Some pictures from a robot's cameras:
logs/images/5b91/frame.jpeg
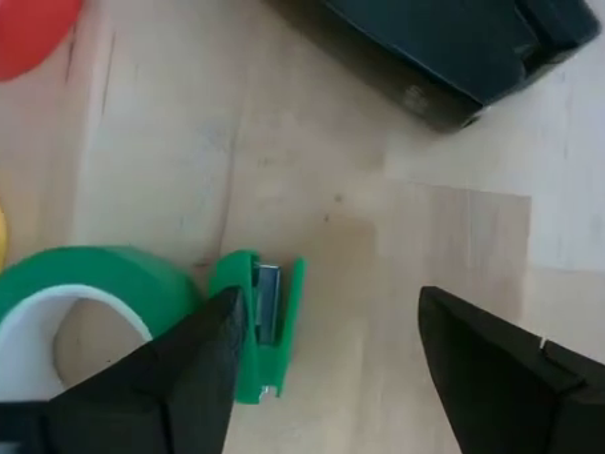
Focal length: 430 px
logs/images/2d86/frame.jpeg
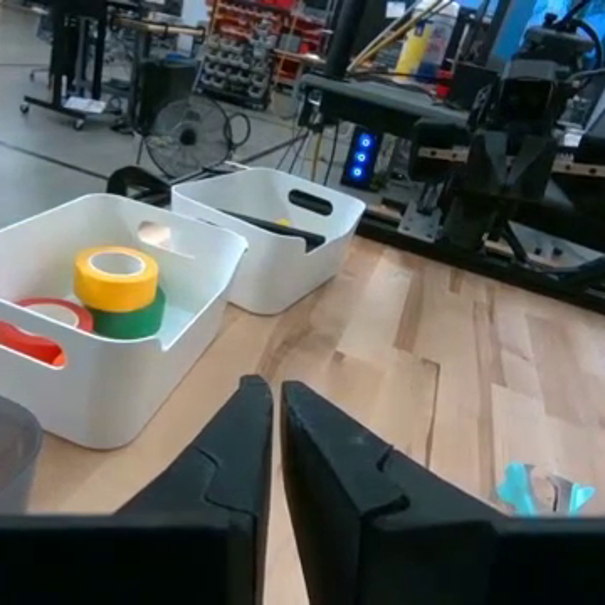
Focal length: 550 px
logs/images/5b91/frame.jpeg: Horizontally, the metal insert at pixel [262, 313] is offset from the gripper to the left.
